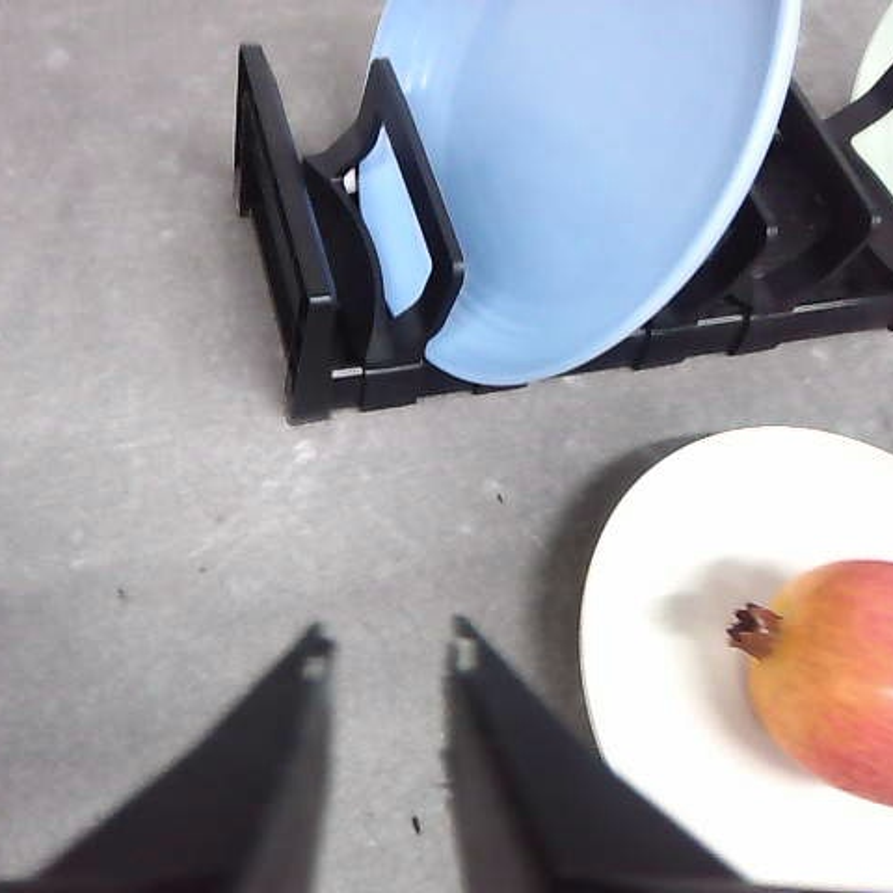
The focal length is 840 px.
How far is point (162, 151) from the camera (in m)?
0.390
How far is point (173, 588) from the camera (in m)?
0.298
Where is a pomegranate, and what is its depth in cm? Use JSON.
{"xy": [856, 646], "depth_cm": 26.1}
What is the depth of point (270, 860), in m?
0.083
